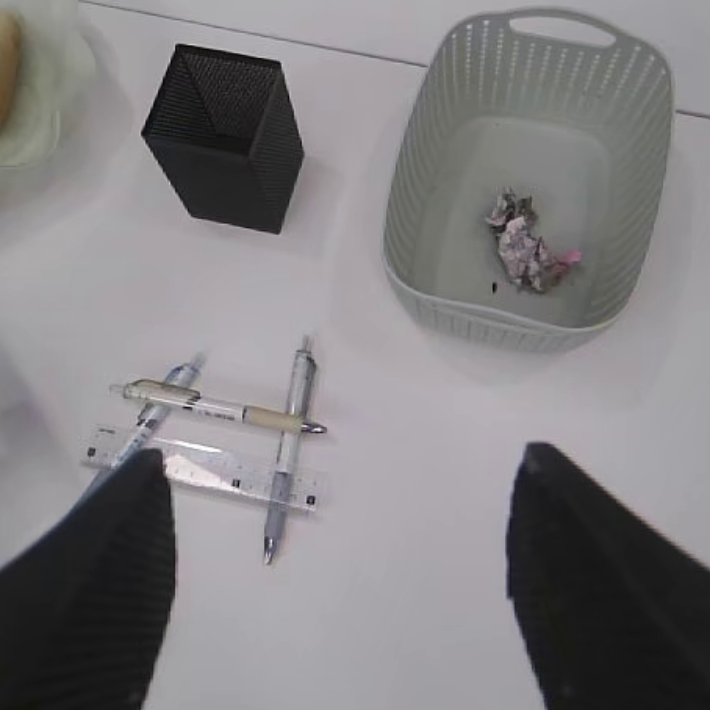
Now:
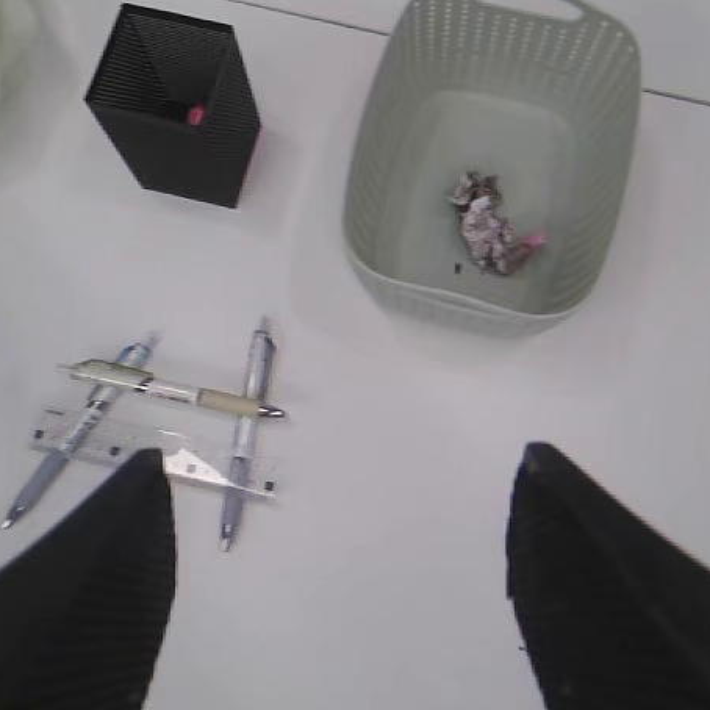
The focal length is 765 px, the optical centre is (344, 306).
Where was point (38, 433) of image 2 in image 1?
[90, 451]
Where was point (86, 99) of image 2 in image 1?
[143, 133]
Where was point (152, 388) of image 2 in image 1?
[199, 406]
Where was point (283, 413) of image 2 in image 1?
[325, 429]
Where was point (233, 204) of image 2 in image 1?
[278, 229]
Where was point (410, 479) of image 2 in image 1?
[451, 495]
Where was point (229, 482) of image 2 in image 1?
[272, 496]
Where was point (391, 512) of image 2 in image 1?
[432, 527]
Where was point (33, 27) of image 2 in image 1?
[91, 68]
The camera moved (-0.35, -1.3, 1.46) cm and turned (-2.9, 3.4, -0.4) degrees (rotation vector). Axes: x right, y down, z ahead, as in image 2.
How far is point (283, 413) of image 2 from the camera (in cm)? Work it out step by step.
Match in image 1: (325, 429)
Lens distortion: small
Corrected for the turn = (325, 429) rotated by (2.9, -3.4, 0.4) degrees = (279, 390)
Disparity in y = 390 - 413 = -23 px
Pixels from centre = 390 - 306 = 84 px
Depth = (focal length × move down - pixels from centre × move ahead) / disparity = (765 × (-1.3) - 84 × 1.46) / (-23) = (-994.5 - 122.64) / (-23) = -1117.14 / (-23) = 48.6 cm
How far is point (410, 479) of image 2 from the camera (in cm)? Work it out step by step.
Match in image 1: (451, 495)
Lens distortion: small
Corrected for the turn = (451, 495) rotated by (2.9, -3.4, 0.4) degrees = (403, 454)
Disparity in y = 454 - 479 = -25 px
Pixels from centre = 454 - 306 = 148 px
Depth = (focal length × move down - pixels from centre × move ahead) / disparity = (765 × (-1.3) - 148 × 1.46) / (-25) = (-994.5 - 216.08) / (-25) = -1210.58 / (-25) = 48.4 cm
